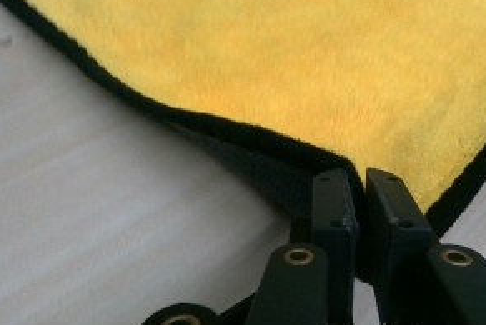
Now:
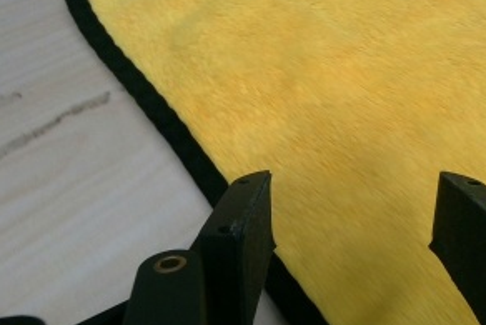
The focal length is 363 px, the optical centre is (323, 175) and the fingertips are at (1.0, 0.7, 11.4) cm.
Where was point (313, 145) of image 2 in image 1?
[195, 87]
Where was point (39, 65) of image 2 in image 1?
out of view
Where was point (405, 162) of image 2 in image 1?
[269, 103]
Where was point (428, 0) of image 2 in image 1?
out of view
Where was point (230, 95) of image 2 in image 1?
[127, 46]
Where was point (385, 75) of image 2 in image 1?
[261, 44]
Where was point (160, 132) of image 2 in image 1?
[74, 64]
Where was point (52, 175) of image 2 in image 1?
out of view
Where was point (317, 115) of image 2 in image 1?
[200, 66]
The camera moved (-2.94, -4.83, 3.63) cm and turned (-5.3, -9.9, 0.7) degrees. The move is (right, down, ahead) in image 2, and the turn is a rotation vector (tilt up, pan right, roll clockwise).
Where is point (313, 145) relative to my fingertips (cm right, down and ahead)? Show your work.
Match in image 1: (195, 87)
Lens distortion: small
Without the rotation = (195, 87) rotated by (5.3, 9.9, -0.7) degrees = (259, 56)
Parallax in y = 56 − 145 = -89 px
Pixels from centre = 56 − 175 = -119 px
Depth = (focal length × move down − pixels from centre × move ahead) / parallax = (363 × (-4.83) − (-119) × 3.63) / (-89) = (-1753.29 − (-431.97)) / (-89) = -1321.32 / (-89) = 14.8 cm
Right of the camera = (x − centre x) × depth / focal length = (313 − 323) × 14.8 / 363 = -0.4 cm
Down from the camera = (y − centre y) × depth / focal length = (145 − 175) × 14.8 / 363 = -1.2 cm
From the fingertips = (right, down, depth) − fingertips = (-0.4, -1.2, 14.8) − (1.0, 0.7, 11.4) = (-1.4, -1.9, 3.4) cm
Between the fingers? no
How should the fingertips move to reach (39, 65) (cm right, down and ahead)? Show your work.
Match in image 1: out of view, so can't triangulate
Depth by eye ≈ 16.1 cm
Right of the camera ≈ -12.8 cm
Down from the camera ≈ -4.9 cm
From the fingertips = (right, down, depth) − fingertips = (-12.8, -4.9, 16.1) − (1.0, 0.7, 11.4) = (-13.8, -5.6, 4.7) cm
Between the fingers? no
